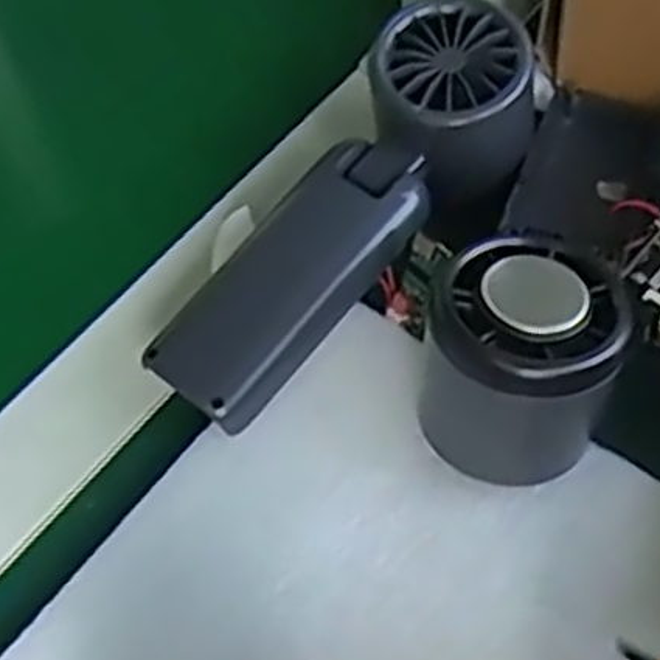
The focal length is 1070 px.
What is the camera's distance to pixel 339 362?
0.344 meters

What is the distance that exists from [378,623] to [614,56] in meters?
0.223

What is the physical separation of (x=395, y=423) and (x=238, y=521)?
0.056 m

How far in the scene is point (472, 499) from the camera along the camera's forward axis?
31.8 cm

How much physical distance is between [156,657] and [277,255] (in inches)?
5.07

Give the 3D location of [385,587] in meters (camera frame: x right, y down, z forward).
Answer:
(0.016, 0.075, 0.308)

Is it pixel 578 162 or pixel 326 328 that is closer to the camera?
pixel 326 328

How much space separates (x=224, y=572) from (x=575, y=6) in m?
0.230

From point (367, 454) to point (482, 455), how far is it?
0.036 meters

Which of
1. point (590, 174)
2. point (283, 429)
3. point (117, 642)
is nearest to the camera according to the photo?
point (117, 642)

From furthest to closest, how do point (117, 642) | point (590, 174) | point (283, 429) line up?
point (590, 174) → point (283, 429) → point (117, 642)

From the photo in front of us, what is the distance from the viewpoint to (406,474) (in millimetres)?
323

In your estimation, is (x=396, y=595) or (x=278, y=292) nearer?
(x=396, y=595)

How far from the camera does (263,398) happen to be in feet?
1.101

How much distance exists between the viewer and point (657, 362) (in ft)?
1.109

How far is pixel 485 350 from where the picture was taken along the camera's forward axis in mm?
281

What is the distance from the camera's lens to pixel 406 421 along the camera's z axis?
0.332 metres

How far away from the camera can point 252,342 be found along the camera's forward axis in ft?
1.105

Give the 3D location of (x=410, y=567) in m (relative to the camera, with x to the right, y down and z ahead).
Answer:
(0.024, 0.070, 0.310)

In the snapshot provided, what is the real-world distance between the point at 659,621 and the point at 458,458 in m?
0.074

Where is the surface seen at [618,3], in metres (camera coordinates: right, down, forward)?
(0.100, -0.113, 0.367)

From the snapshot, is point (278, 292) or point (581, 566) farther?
point (278, 292)

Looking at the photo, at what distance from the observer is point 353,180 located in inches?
13.96
